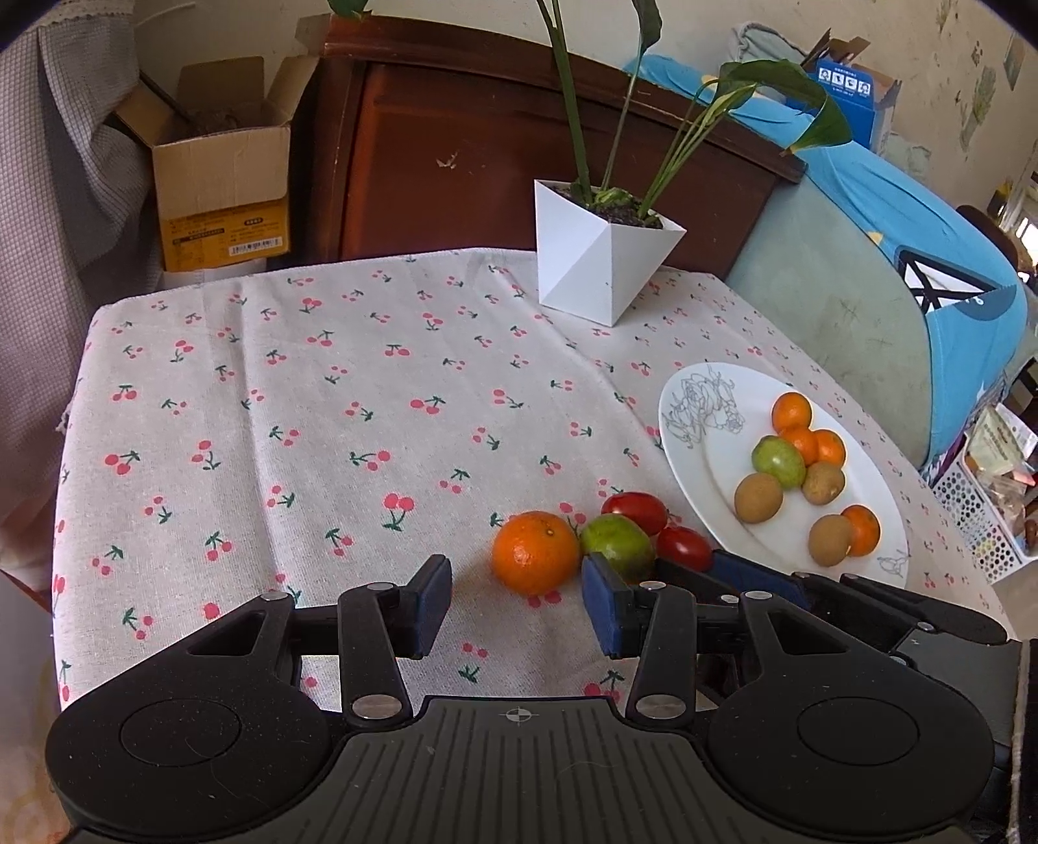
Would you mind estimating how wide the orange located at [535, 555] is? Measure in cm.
3.3 cm
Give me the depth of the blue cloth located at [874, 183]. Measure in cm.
34.5 cm
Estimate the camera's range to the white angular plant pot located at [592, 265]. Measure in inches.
11.9 in
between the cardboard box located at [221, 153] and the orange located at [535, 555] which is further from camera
the cardboard box
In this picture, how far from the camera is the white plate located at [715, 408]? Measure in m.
0.296 m
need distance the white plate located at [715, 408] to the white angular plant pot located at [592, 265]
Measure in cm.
12.4 cm
